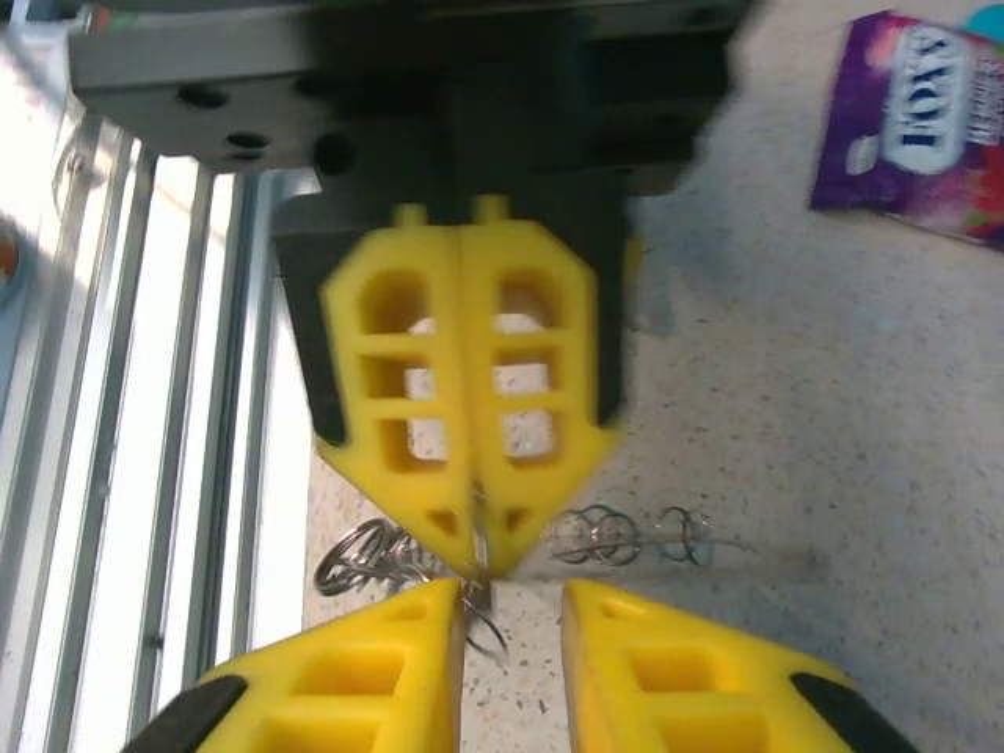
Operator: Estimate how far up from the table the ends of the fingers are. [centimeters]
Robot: To bring its tips level with the table, the hand must descend 17.5 cm.
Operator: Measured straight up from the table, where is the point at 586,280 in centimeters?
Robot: The point at 586,280 is 19.2 cm above the table.
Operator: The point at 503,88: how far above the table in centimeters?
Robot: The point at 503,88 is 20.5 cm above the table.
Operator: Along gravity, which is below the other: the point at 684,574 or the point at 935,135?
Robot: Of the point at 684,574 and the point at 935,135, the point at 684,574 is lower.
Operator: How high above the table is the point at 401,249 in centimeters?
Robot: Measured up from the table, the point at 401,249 is at 19.3 cm.
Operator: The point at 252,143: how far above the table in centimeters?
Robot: Relative to the table, the height of the point at 252,143 is 18.8 cm.
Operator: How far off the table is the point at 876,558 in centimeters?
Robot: Relative to the table, the height of the point at 876,558 is 0.0 cm.
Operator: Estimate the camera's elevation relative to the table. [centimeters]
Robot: The lens's height over the table is 27.4 cm.
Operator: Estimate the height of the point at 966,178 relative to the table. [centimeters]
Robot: Relative to the table, the height of the point at 966,178 is 2.7 cm.
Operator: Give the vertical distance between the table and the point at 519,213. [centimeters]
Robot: Measured up from the table, the point at 519,213 is at 19.7 cm.
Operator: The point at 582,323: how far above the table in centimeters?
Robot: Relative to the table, the height of the point at 582,323 is 18.8 cm.
